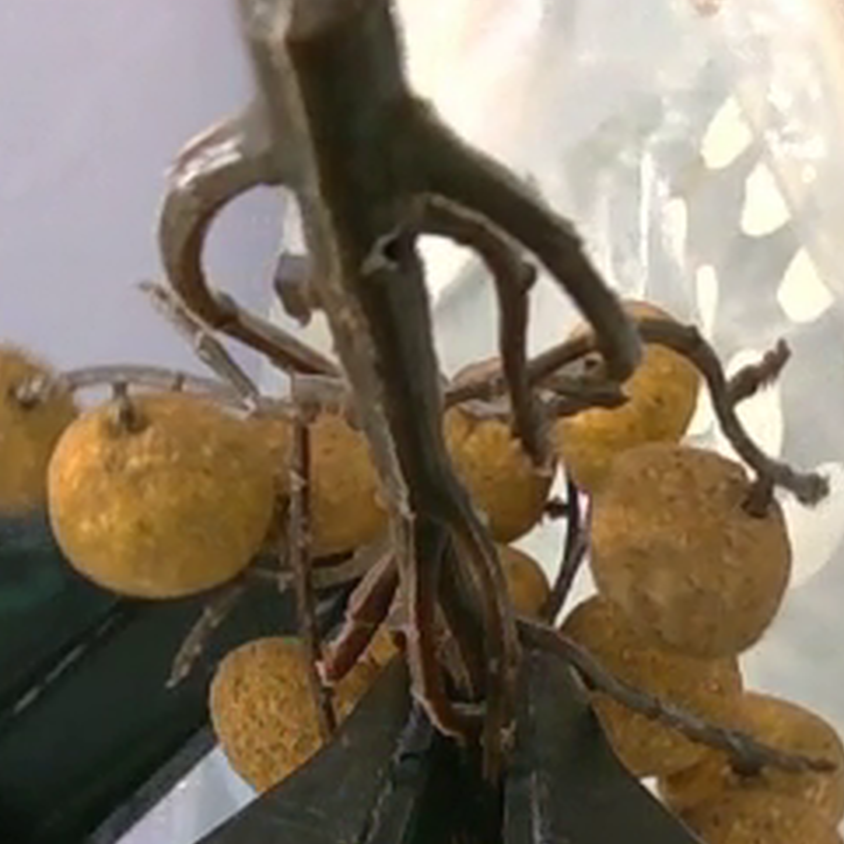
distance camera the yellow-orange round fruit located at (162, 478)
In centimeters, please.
13.7

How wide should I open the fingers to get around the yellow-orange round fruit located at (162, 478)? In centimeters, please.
2.3

